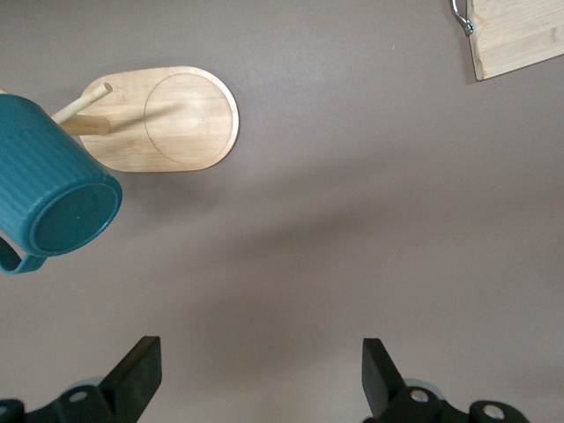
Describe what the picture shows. A blue mug hangs on a wooden stand with a rounded base, with part of a wooden board with a metal handle at the top right and two black gripper fingers at the bottom.
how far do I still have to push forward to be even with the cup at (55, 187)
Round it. 7 cm
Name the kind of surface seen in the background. A plain greyish surface
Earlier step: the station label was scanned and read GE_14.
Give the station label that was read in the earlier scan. GE_14
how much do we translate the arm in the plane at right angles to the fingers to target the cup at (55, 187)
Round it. left 14 cm and up 8 cm
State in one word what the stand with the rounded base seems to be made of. Wood
